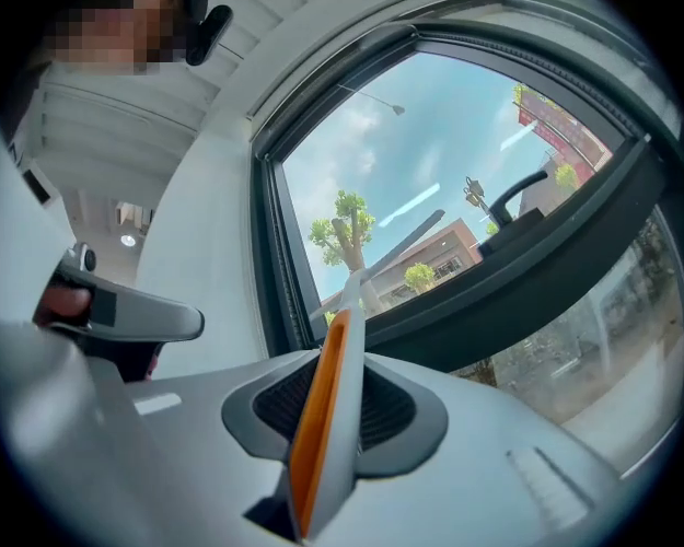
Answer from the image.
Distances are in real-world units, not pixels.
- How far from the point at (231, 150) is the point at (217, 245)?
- I'd say 520 millimetres.
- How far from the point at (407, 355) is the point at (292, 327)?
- I'd say 216 millimetres.
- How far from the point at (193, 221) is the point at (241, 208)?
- I'd say 168 millimetres.
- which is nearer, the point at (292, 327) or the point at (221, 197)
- The point at (292, 327), I think.
